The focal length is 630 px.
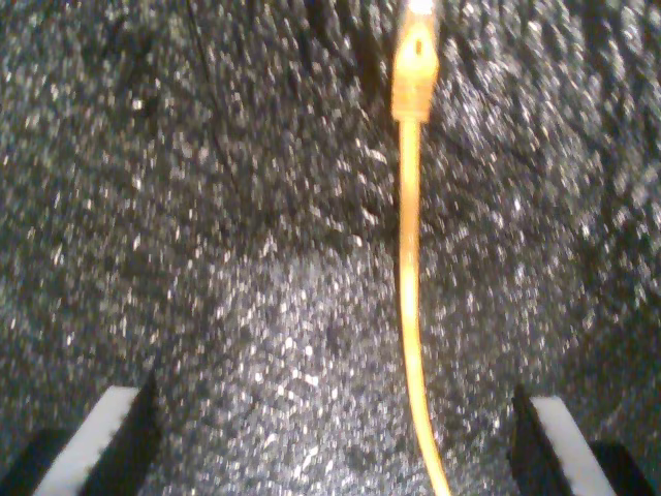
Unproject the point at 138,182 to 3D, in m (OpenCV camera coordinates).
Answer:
(-0.062, -0.019, 0.196)

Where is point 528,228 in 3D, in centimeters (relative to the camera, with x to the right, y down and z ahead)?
(6.6, -0.6, 21.8)

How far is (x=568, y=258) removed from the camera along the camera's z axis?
224mm

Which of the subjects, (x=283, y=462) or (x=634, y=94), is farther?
(x=283, y=462)

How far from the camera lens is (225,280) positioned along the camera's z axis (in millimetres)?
211

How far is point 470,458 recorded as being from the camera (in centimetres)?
25.0

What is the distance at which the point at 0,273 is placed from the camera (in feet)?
0.657

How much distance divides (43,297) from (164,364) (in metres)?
0.045

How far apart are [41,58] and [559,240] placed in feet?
0.570

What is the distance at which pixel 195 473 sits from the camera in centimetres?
23.7

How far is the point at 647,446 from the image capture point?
259 millimetres

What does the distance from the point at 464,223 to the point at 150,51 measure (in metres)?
0.113

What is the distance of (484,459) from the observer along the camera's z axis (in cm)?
25.1

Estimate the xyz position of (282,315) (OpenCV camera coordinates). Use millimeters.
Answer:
(-19, 24, 218)

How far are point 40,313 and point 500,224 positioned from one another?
0.156 m

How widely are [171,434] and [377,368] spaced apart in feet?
0.258

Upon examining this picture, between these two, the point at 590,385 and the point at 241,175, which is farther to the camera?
the point at 590,385

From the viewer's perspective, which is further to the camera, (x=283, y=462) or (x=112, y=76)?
(x=283, y=462)

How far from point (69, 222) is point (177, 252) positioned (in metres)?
0.034

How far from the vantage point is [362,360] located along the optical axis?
22.9 centimetres

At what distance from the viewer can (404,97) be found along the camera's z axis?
0.180m
